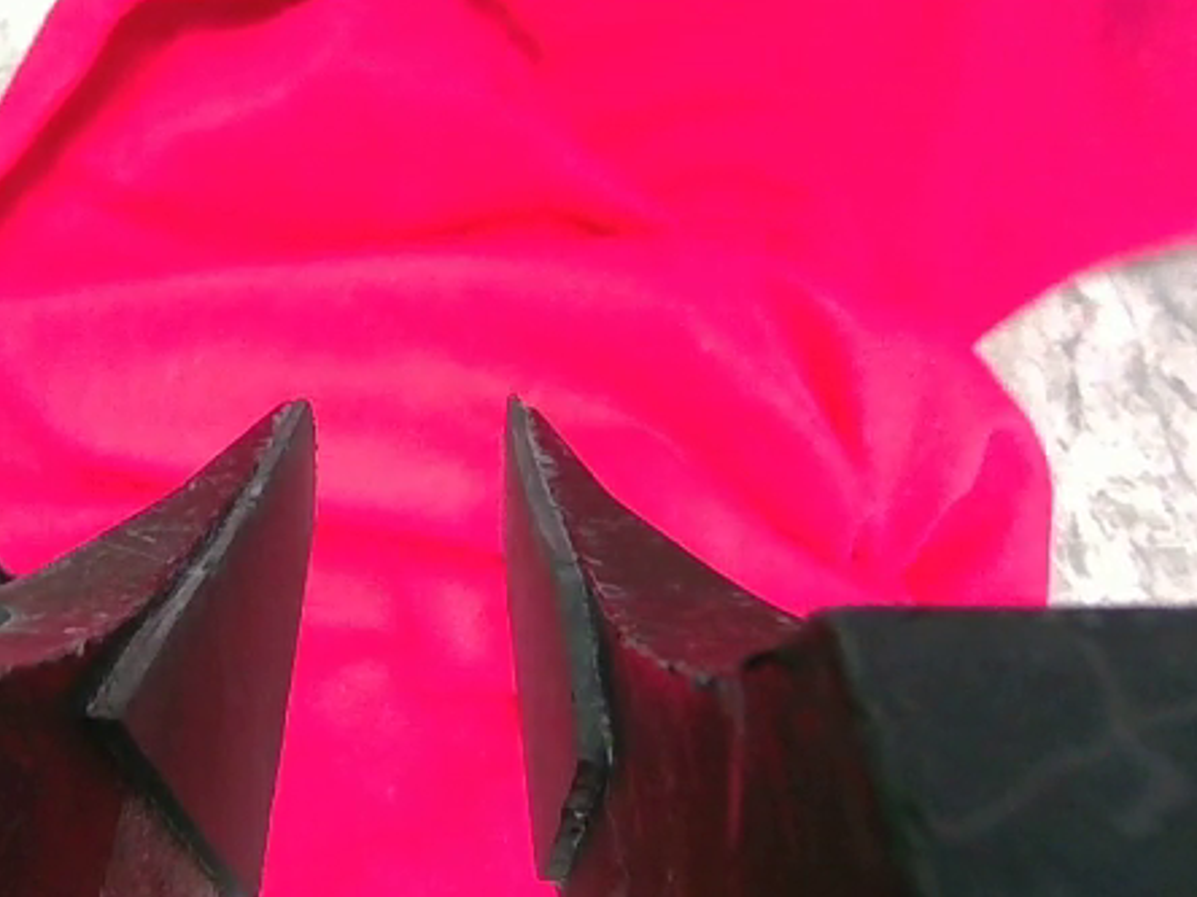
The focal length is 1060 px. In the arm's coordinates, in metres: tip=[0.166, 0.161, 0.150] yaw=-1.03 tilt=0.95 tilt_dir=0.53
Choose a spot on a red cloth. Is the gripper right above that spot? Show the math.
Red cloth: pixel (640, 47)
Going straight down, the gripper lands at: (418, 408)
Error right in the picture ~ 0.061 m
Error up in the picture ~ 0.100 m
Picture right, in the arm's axes = (cos(yaw), sin(yaw)) = (cos(-1.03), sin(-1.03)) = (0.515, -0.857)
Picture up, in the arm's axes = (-sin(yaw), cos(yaw)) = (0.857, 0.515)
Move = error right * picture right + error up * picture up = 0.061 * (0.515, -0.857) + 0.100 * (0.857, 0.515) = (0.117, -0.001) m
Target = tip + move = (0.166, 0.161) + (0.117, -0.001) = (0.283, 0.160) m
Distance to move = sqrt(0.117**2 + (-0.001)**2) = 0.117 m
Lined up (within 0.02 m)? 0.117 >= 0.02, so no
